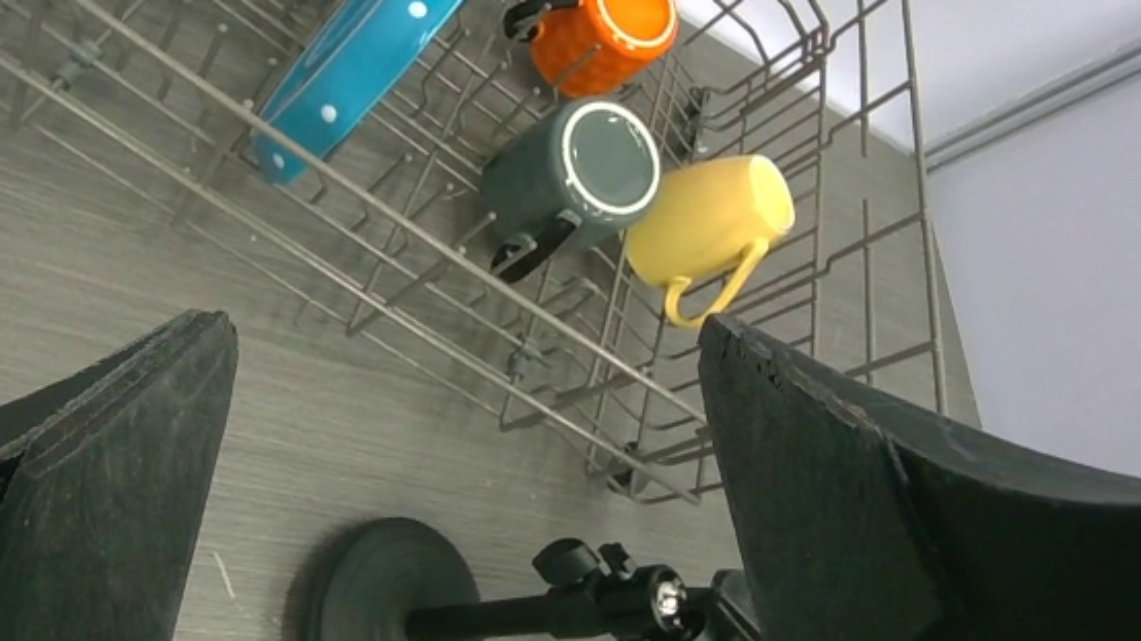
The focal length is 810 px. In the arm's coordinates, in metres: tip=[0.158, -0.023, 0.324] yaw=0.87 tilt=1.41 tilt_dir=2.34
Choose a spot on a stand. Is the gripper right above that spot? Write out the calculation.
Stand: at (396, 623)
Spot straight below the gripper: (116, 542)
Offset right in the picture ~ 0.142 m
Offset up in the picture ~ -0.032 m
Picture right, in the arm's axes = (cos(yaw), sin(yaw)) = (cos(0.87), sin(0.87)) = (0.645, 0.764)
Picture up, in the arm's axes = (-sin(yaw), cos(yaw)) = (-0.764, 0.645)
Move = offset right * picture right + offset up * picture up = 0.142 * (0.645, 0.764) + (-0.032) * (-0.764, 0.645) = (0.116, 0.088) m
Goal = tip + move = (0.158, -0.023) + (0.116, 0.088) = (0.274, 0.065) m
Length of the move = sqrt(0.116**2 + 0.088**2) = 0.146 m
Lined up (within 0.02 m)? 0.146 >= 0.02, so no
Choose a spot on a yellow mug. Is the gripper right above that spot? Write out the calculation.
Yellow mug: at (717, 215)
Spot straight below the gripper: (116, 542)
Offset right in the picture ~ 0.310 m
Offset up in the picture ~ 0.211 m
Picture right, in the arm's axes = (cos(yaw), sin(yaw)) = (cos(0.87), sin(0.87)) = (0.645, 0.764)
Picture up, in the arm's axes = (-sin(yaw), cos(yaw)) = (-0.764, 0.645)
Move = offset right * picture right + offset up * picture up = 0.310 * (0.645, 0.764) + 0.211 * (-0.764, 0.645) = (0.039, 0.373) m
Goal = tip + move = (0.158, -0.023) + (0.039, 0.373) = (0.197, 0.350) m
Length of the move = sqrt(0.039**2 + 0.373**2) = 0.375 m
Lined up (within 0.02 m)? 0.375 >= 0.02, so no
